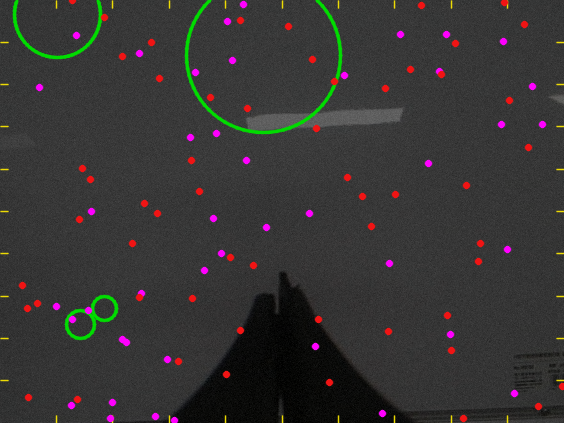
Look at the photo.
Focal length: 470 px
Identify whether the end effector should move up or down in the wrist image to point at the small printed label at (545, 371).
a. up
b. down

b.

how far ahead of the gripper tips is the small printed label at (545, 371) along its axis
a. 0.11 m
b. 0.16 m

b.

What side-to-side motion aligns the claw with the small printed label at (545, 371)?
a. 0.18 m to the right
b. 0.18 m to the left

a.

